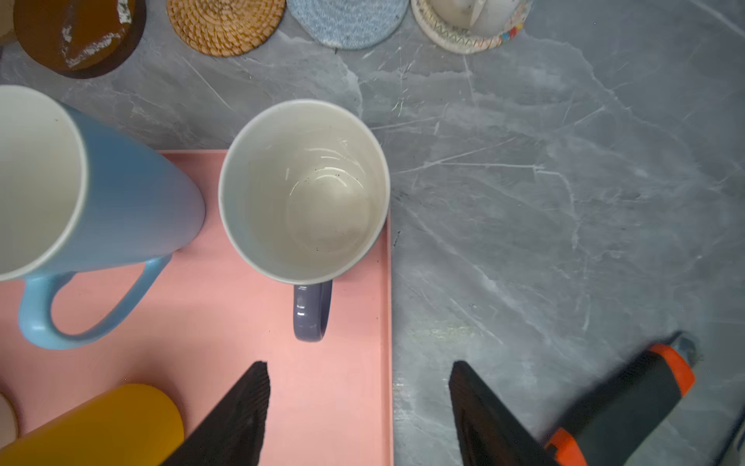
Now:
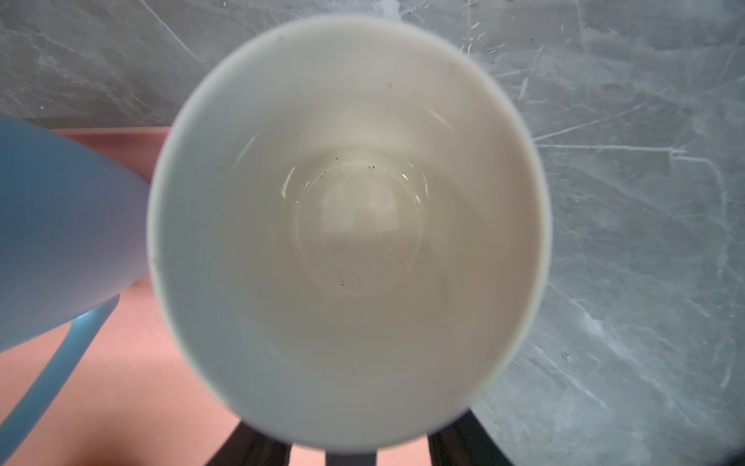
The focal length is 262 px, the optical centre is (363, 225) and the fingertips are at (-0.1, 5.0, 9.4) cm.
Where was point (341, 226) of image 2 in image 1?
[317, 211]
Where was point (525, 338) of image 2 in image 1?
[443, 291]
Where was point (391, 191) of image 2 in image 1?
[349, 190]
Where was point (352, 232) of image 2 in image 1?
[324, 215]
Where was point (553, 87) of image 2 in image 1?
[455, 127]
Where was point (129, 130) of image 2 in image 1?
[187, 151]
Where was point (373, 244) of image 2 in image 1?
[337, 224]
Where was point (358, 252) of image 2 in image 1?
[328, 229]
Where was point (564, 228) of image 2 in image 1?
[467, 217]
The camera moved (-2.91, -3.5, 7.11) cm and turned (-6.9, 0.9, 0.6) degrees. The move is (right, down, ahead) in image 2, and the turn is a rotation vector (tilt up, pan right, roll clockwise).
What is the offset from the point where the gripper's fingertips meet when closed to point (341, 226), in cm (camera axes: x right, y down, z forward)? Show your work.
Match in image 1: (317, 211)
Lens distortion: small
With the camera's turn undone = (317, 211) rotated by (6.9, -0.9, -0.6) degrees = (312, 179)
Parallax in y = 179 − 226 = -47 px
Pixels from centre = 179 − 225 = -46 px
Depth = (focal length × move down − pixels from centre × move ahead) ÷ parallax = (262 × (-3.5) − (-46) × 7.11) ÷ (-47) = (-917 − (-327.06)) ÷ (-47) = -589.94 ÷ (-47) = 12.6 cm
Right of the camera = (x − centre x) × depth ÷ focal length = (341 − 363) × 12.6 ÷ 262 = -1.1 cm
Down from the camera = (y − centre y) × depth ÷ focal length = (226 − 225) × 12.6 ÷ 262 = 0.0 cm
Offset = (right, down, depth) − fingertips = (-1.1, 0.0, 12.6) − (-0.1, 5.0, 9.4) = (-1.0, -5.0, 3.2) cm
Would closing now pinch that exact spot? no
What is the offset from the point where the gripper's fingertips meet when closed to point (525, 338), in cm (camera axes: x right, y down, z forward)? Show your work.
Match in image 1: (443, 291)
Lens distortion: small
With the camera's turn undone = (443, 291) rotated by (6.9, -0.9, -0.6) degrees = (437, 257)
Parallax in x = 437 − 525 = -88 px
Pixels from centre = 437 − 363 = 74 px
Depth = (focal length × move right − pixels from centre × move ahead) ÷ parallax = (262 × (-2.91) − 74 × 7.11) ÷ (-88) = (-762.42 − 526.14) ÷ (-88) = -1288.56 ÷ (-88) = 14.6 cm
Right of the camera ≈ 9.0 cm
Down from the camera ≈ 5.9 cm
Offset = (right, down, depth) − fingertips = (9.0, 5.9, 14.6) − (-0.1, 5.0, 9.4) = (9.1, 0.9, 5.2) cm
Would closing now pinch that exact spot? no
